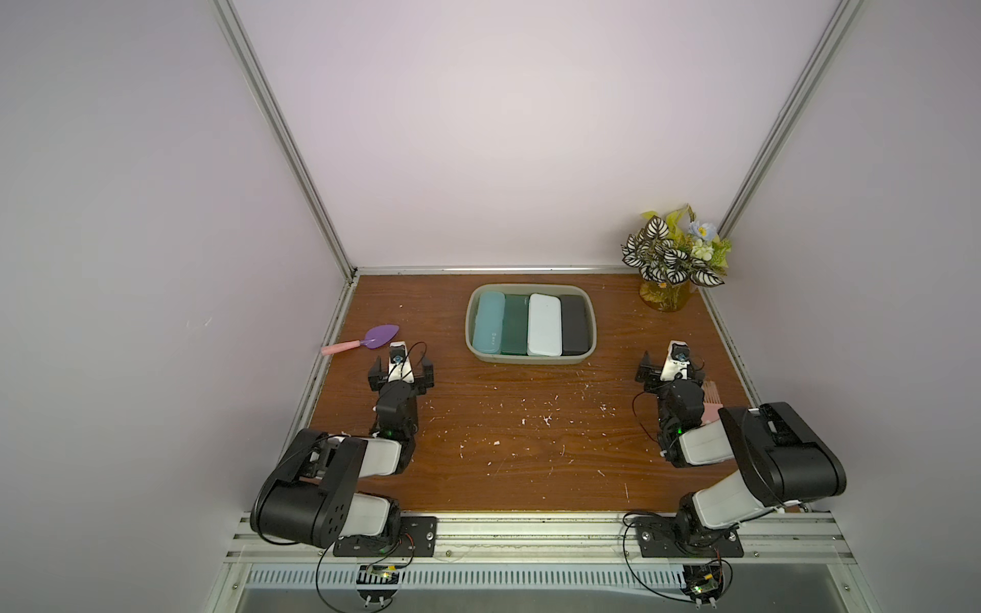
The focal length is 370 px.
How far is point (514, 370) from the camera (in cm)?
99.7
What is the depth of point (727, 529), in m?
0.617
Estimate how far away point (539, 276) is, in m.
1.238
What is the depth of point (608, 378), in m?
0.977
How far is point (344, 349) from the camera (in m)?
1.044
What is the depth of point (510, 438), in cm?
88.5
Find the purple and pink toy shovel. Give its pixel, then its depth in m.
(379, 335), 1.078 m
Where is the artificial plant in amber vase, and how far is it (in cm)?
(672, 253), 88.8 cm
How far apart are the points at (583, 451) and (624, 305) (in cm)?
48.6
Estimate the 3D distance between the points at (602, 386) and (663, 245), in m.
0.392
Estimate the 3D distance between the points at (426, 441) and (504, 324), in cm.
36.0
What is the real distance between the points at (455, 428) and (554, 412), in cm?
24.7
